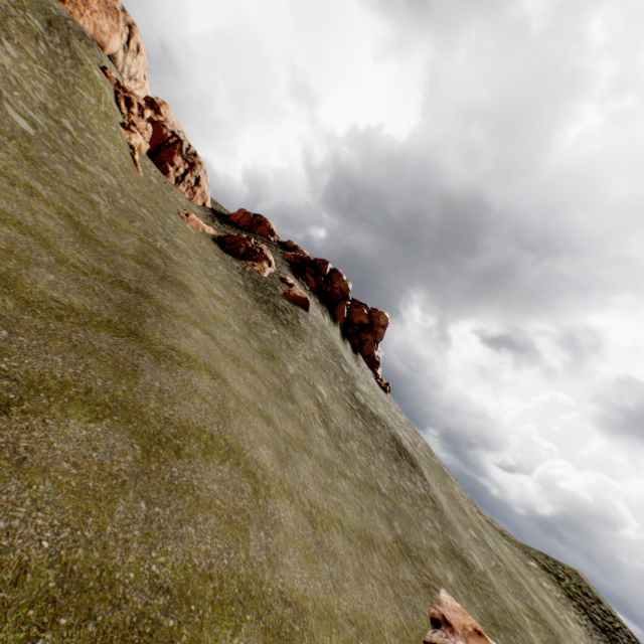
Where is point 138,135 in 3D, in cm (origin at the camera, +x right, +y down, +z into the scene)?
(-1608, -1634, 2819)

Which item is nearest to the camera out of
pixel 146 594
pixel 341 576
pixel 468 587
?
pixel 146 594

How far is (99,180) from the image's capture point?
1748cm

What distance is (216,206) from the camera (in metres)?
50.2

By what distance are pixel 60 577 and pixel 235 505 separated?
11.7 ft

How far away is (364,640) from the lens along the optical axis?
828 centimetres

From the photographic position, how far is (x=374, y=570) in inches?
468

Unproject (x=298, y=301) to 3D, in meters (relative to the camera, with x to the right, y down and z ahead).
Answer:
(-2.17, -1.90, 29.59)

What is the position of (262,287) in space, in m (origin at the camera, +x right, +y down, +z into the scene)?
(-5.24, -3.04, 28.16)

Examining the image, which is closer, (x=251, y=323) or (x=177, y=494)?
(x=177, y=494)

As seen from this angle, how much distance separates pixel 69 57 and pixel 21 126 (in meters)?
14.1

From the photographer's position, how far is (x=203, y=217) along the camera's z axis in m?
36.7

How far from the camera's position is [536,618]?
71.5 feet

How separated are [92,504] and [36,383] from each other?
2456mm

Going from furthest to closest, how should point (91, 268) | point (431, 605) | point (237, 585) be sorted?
point (431, 605) → point (91, 268) → point (237, 585)

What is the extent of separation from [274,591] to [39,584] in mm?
4226

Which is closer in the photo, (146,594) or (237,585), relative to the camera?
(146,594)

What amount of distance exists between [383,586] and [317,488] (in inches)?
159

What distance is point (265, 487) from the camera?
864 cm

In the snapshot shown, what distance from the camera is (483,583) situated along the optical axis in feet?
61.8

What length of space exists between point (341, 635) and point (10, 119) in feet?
72.5

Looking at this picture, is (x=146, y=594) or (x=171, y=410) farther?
(x=171, y=410)

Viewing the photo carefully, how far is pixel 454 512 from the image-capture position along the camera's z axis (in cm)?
2709
